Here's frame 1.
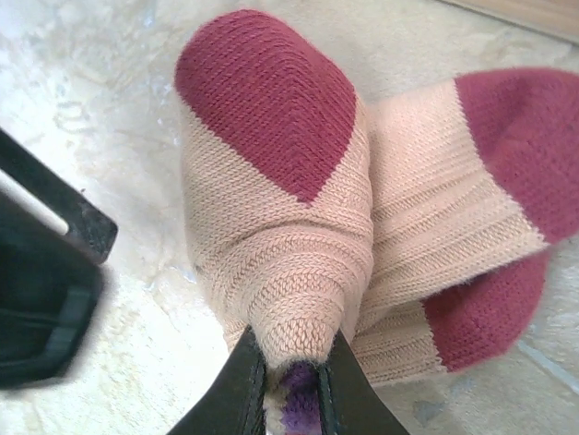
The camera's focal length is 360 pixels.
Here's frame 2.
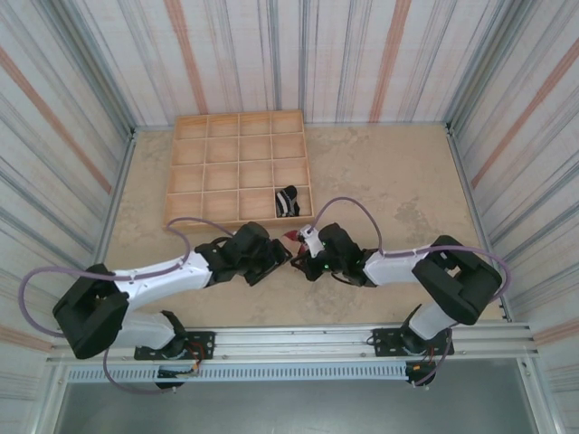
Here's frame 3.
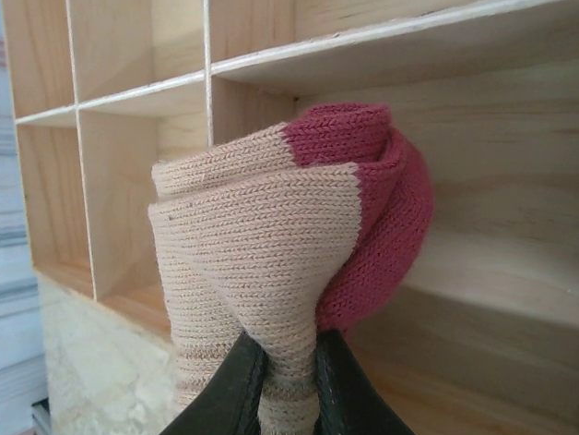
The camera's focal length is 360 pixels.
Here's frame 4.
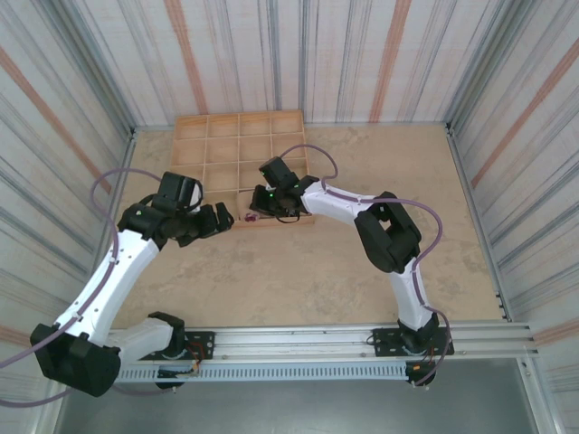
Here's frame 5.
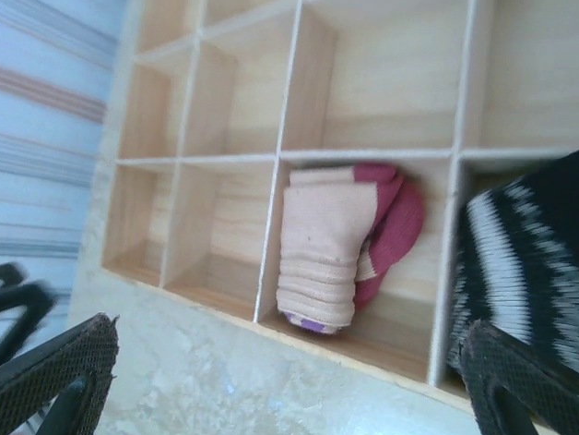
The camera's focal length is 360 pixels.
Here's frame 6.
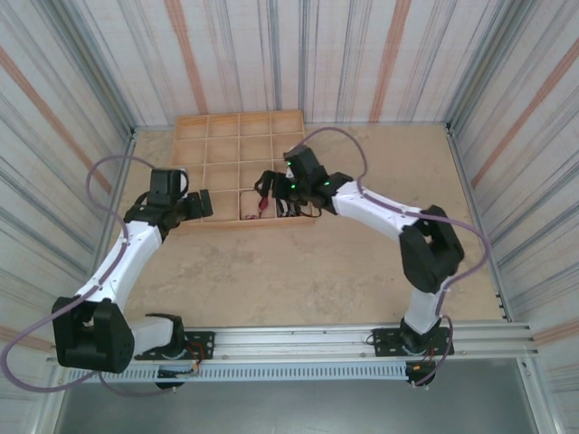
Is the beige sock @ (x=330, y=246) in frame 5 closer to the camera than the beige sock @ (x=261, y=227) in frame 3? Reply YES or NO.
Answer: NO
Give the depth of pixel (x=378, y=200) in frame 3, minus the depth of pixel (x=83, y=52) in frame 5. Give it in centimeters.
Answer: -46.2 cm
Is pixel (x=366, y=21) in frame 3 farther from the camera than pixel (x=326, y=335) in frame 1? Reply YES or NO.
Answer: YES
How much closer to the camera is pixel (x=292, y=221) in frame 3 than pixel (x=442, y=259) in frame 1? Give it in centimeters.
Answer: 2.3 cm
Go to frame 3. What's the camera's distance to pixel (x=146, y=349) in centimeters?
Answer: 27.9 cm
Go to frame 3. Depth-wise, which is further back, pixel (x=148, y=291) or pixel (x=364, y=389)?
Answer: Pixel (x=148, y=291)
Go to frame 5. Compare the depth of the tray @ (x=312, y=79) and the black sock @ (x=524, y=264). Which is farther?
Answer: The tray
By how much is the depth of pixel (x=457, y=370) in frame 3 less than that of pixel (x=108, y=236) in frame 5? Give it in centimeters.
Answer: 24.1 cm
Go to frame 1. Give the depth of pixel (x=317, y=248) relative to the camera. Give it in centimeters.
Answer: 8.3 cm
